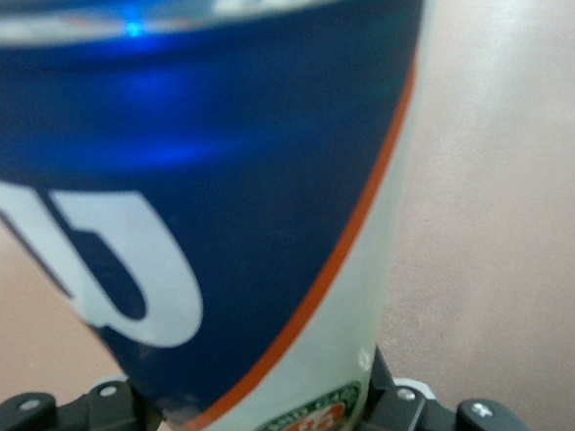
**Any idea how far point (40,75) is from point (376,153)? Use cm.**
13.2

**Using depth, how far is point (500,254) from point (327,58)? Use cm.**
25.7

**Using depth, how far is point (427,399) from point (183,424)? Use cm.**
7.0

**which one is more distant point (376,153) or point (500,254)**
point (500,254)

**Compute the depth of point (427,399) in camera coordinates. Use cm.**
11.0

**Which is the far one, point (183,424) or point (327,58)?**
point (183,424)

